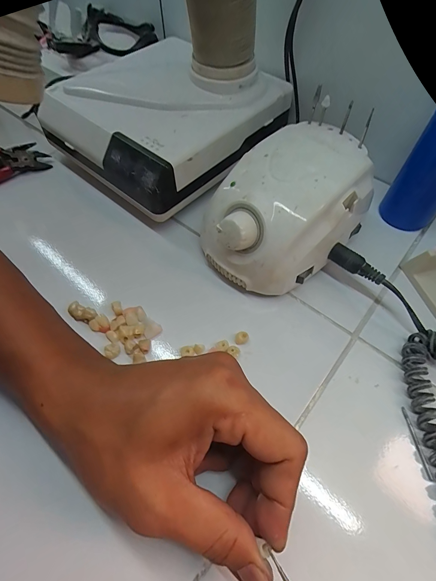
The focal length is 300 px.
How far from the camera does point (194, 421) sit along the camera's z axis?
0.139 metres

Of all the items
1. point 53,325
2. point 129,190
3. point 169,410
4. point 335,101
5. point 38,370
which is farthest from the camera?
point 335,101

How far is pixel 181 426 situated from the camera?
0.139 metres

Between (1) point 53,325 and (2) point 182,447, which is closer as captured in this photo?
(2) point 182,447

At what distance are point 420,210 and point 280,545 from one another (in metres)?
0.290

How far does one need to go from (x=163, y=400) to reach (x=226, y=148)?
0.800ft

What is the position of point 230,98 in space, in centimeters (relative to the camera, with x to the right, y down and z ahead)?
(1.3, -18.8, 29.1)

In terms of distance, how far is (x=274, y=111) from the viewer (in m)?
0.314

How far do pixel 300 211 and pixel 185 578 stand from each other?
239 mm

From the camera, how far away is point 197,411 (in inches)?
5.46

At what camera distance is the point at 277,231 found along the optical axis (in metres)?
0.218

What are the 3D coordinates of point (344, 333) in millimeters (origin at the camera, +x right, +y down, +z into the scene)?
(104, 35, 244)

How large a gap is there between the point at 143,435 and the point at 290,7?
36.1cm

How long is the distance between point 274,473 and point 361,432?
0.319 ft

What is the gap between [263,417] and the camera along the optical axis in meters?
0.142

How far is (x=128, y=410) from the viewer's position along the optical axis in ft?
0.480

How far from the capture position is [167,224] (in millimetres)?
302

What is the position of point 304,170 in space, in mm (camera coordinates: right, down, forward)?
(65, -90, 223)

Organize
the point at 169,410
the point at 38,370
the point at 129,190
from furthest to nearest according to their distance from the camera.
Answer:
the point at 129,190, the point at 38,370, the point at 169,410

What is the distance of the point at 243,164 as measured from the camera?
9.54 inches

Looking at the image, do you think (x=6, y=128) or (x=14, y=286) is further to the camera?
(x=6, y=128)

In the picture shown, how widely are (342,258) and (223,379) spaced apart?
0.515 feet
